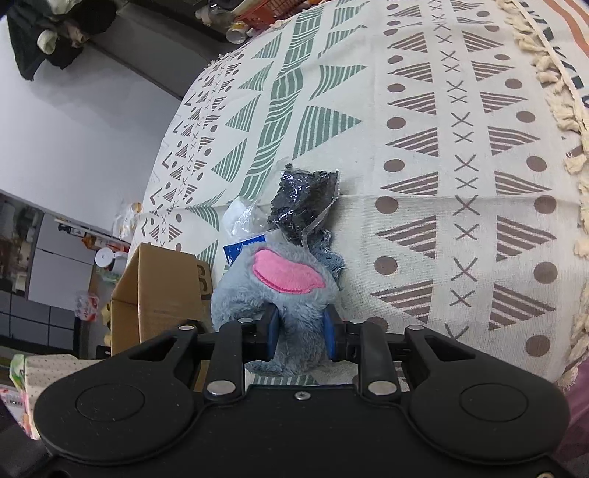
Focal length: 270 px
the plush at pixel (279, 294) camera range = 5.3 inches
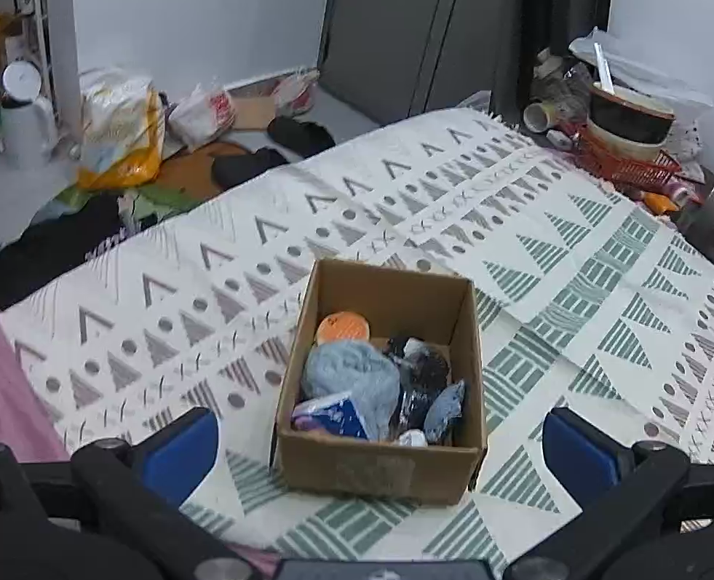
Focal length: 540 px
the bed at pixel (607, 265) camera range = 27.6 inches
